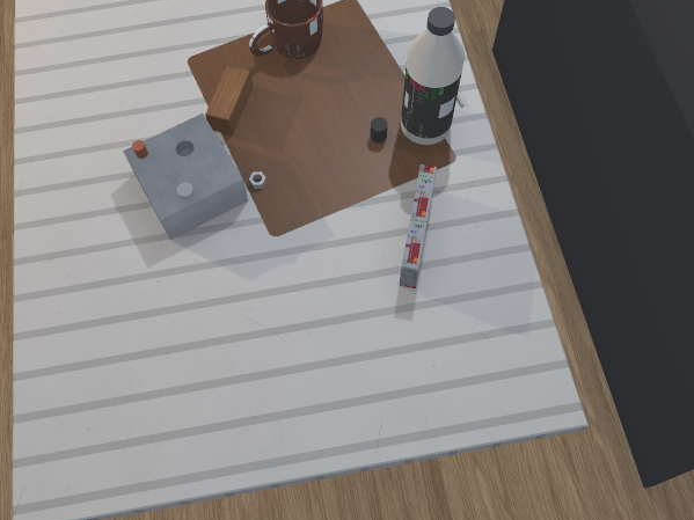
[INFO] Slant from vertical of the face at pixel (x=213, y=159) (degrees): 90
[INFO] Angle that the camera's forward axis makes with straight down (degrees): 25
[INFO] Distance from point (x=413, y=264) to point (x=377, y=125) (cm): 22
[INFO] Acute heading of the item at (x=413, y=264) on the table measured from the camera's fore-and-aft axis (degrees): 12
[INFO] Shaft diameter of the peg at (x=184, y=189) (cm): 2
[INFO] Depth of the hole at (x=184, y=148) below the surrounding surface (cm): 2
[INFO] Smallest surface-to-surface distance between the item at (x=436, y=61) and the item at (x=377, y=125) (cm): 2
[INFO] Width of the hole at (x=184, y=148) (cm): 2
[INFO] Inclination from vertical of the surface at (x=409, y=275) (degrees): 1
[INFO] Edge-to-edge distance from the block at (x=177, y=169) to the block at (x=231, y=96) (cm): 1
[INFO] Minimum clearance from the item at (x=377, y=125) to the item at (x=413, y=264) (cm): 8
